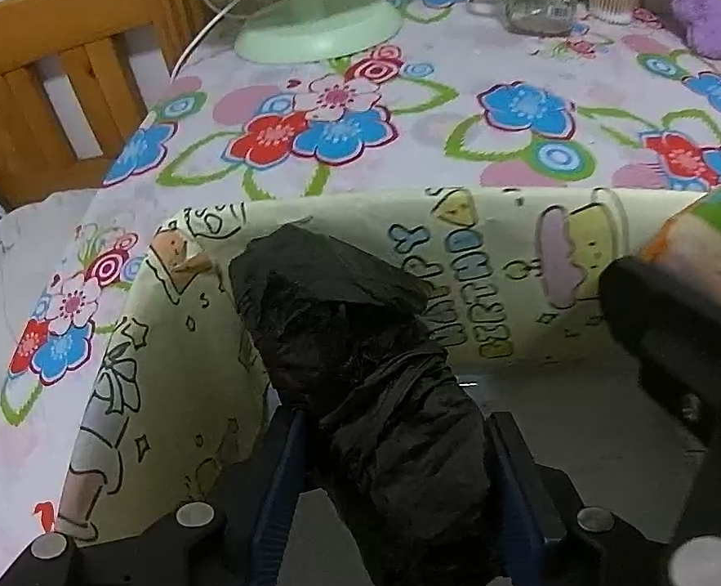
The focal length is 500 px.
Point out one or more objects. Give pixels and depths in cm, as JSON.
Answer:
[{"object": "open bin", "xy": [186, 374], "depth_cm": 14.2}, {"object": "black bag", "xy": [374, 407], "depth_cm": 11.6}]

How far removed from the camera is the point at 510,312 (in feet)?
0.54

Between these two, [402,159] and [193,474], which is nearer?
[193,474]

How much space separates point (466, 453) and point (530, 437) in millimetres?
89

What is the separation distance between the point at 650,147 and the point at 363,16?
298 millimetres

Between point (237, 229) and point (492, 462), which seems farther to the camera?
point (237, 229)

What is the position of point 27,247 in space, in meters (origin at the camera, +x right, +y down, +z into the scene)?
(-0.355, -0.048, 0.448)

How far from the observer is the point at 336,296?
12.1cm

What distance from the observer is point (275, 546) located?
0.260 feet

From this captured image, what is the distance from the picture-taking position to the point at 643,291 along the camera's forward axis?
7.9 centimetres

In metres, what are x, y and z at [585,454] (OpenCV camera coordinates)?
(0.086, 0.062, 0.173)

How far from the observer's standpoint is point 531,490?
3.27 inches

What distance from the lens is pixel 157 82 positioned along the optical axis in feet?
2.02

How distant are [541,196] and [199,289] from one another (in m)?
0.11

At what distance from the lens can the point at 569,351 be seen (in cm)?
17.7

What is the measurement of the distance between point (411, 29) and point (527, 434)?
1.384 feet

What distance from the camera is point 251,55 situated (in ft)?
1.46

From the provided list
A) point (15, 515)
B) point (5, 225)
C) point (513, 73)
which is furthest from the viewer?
point (5, 225)
